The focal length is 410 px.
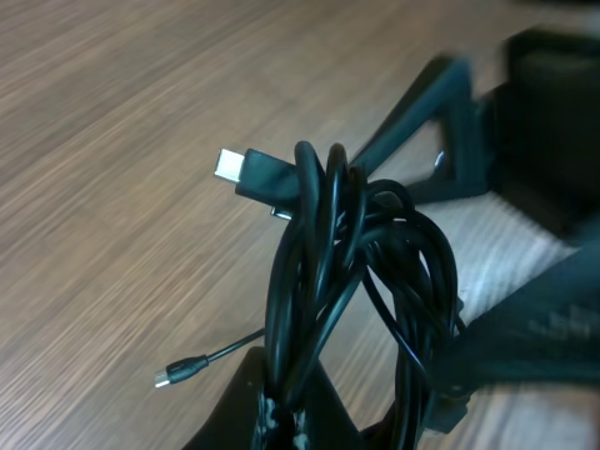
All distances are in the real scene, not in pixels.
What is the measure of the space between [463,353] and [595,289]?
33 mm

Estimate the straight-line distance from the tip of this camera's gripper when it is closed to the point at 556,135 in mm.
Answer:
109

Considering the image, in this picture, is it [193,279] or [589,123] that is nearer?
[589,123]

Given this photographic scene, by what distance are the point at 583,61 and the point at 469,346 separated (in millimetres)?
90

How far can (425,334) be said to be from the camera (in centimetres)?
10.6

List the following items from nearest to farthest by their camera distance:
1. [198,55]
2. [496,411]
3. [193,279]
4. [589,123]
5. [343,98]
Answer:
[589,123] < [193,279] < [496,411] < [198,55] < [343,98]

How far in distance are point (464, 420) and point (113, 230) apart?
0.308m

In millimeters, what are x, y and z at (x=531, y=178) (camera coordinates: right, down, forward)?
(81, -16, 144)

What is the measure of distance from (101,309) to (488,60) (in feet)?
1.724

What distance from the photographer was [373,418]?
0.979 feet

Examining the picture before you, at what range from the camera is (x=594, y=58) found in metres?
0.120

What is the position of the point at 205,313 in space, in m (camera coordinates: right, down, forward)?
(-0.070, 0.065, 0.296)

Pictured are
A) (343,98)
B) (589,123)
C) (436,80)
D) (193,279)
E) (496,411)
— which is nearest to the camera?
(589,123)

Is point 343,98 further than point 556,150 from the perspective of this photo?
Yes

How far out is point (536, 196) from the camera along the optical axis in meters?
0.144

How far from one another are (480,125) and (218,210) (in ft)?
0.732

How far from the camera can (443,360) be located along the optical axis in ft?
0.344

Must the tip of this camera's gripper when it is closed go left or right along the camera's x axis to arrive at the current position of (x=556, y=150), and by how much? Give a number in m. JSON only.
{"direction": "right", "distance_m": 0.085}

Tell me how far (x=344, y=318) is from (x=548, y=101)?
232 millimetres

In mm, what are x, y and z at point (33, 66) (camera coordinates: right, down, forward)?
(-231, -137, 340)

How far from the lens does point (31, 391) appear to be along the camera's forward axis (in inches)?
9.68

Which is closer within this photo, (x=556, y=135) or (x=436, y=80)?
(x=556, y=135)

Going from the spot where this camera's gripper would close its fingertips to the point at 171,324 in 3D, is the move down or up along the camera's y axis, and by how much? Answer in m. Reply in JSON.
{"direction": "down", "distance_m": 0.037}

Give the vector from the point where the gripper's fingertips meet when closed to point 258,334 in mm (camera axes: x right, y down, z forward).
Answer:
(-27, 47, 205)

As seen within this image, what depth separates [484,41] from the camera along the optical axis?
0.539m

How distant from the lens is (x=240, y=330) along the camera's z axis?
0.297 m

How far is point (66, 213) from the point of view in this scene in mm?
297
